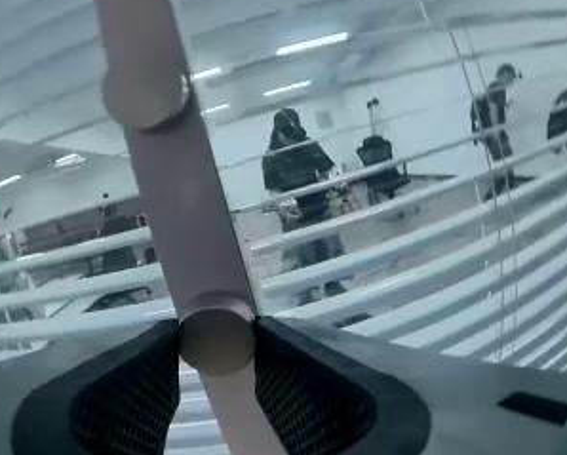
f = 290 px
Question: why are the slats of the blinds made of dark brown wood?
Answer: they aren't dark brown, the slats are pale and whitish.

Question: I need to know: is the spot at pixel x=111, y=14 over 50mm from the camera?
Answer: Yep

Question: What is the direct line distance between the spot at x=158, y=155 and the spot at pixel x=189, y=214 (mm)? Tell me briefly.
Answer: 28mm or so.

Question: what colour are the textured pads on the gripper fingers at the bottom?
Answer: black

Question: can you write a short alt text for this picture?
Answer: a gripper reaches toward a window covering, with people standing in a bright room behind it.

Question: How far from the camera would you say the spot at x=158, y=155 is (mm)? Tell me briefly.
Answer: It's 108mm away.

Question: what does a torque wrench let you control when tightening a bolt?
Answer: how much turning force is applied

